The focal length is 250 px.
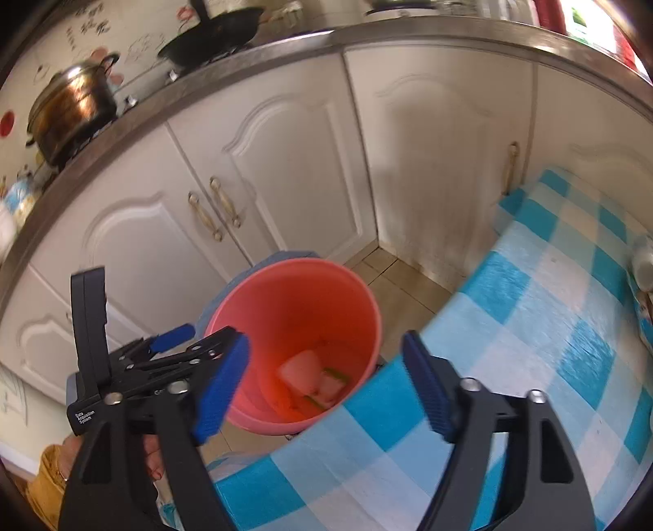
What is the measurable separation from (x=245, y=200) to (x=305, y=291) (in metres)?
0.275

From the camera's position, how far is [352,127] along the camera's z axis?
0.566 metres

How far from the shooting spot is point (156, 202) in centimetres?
38.3

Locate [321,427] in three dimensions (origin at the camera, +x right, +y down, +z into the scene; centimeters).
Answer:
(-0.4, 9.3, 12.9)

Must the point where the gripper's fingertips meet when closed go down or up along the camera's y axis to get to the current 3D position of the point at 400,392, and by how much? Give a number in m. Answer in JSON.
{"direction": "down", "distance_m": 0.036}

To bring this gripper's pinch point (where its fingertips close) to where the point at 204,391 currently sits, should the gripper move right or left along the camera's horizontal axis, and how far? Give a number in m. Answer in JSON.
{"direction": "left", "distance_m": 0.044}

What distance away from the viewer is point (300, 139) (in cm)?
50.4

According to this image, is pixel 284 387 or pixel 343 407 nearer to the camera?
pixel 343 407

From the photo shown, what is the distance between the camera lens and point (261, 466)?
0.384ft

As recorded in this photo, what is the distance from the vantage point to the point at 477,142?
0.352 metres

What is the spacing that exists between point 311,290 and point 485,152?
390 millimetres

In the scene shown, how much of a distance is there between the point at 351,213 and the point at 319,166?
7.93 inches

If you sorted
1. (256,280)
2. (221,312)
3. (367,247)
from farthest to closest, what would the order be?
(367,247) → (256,280) → (221,312)

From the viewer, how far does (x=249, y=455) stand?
216 millimetres

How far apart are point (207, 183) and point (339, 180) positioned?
0.342 meters

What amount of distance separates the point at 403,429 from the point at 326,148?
1.932 ft

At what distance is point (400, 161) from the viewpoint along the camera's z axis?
552 millimetres

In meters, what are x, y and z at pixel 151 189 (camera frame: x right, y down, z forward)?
(-0.328, -0.150, 0.364)

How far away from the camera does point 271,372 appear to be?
422 millimetres

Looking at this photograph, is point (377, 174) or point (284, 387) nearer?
point (284, 387)

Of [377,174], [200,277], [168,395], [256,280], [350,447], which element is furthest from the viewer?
[377,174]

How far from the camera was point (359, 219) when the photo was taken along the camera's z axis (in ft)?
2.550

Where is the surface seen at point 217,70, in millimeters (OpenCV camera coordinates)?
(-189, -341, 296)

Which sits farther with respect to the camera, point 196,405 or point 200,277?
point 200,277

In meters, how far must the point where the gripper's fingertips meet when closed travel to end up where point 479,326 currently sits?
0.103

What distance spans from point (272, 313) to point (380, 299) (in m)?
0.528

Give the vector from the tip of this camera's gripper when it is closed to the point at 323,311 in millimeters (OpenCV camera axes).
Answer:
(-9, 28, 265)
